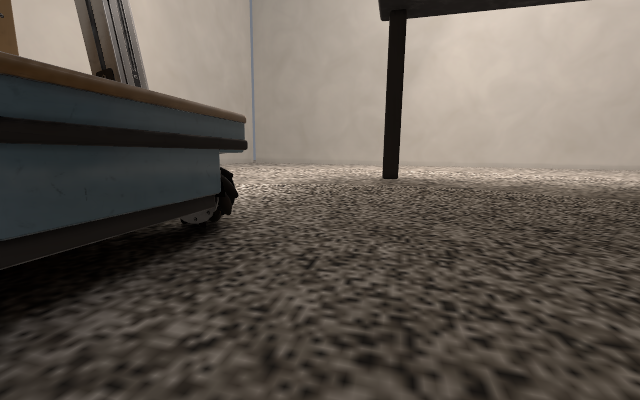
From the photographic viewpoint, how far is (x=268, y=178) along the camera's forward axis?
4.155ft

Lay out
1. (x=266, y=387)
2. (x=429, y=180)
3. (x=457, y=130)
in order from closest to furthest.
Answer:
(x=266, y=387), (x=429, y=180), (x=457, y=130)

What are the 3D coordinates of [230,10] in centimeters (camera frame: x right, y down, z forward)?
(-86.2, -182.5, 278.0)

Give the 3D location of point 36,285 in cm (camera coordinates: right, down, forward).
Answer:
(-23.4, 7.1, 23.9)

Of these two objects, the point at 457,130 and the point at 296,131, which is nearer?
the point at 457,130

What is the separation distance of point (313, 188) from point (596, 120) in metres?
2.97

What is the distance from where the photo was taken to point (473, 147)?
109.60 inches

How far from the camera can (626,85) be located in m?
2.42

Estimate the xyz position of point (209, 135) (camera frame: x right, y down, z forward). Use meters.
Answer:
(-0.140, -0.082, 0.365)

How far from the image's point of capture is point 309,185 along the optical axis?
1.01 meters

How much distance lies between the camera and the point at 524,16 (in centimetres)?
252.7

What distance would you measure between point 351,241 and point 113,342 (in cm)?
25.8

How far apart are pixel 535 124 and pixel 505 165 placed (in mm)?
427

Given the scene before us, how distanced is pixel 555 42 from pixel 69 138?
11.323 ft

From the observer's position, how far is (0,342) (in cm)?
16.8

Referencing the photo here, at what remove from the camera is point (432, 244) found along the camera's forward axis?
1.182ft

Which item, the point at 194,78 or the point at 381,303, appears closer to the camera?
the point at 381,303

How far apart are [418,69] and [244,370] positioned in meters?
3.14

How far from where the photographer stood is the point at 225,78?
2.76 m

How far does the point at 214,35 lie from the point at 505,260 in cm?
295.1

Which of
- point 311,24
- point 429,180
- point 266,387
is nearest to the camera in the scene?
point 266,387

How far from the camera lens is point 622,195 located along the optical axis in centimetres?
84.1

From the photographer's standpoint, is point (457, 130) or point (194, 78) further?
point (457, 130)
